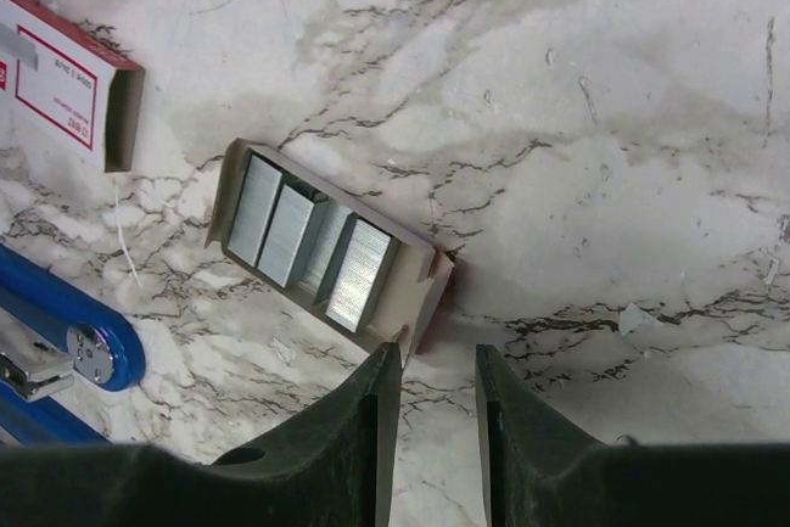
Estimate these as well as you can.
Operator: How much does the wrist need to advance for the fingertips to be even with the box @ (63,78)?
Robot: 9.0 cm
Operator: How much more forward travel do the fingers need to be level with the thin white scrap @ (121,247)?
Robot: 6.7 cm
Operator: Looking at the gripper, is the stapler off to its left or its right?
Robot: left
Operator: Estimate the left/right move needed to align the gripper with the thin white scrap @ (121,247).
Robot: left: 13.1 cm
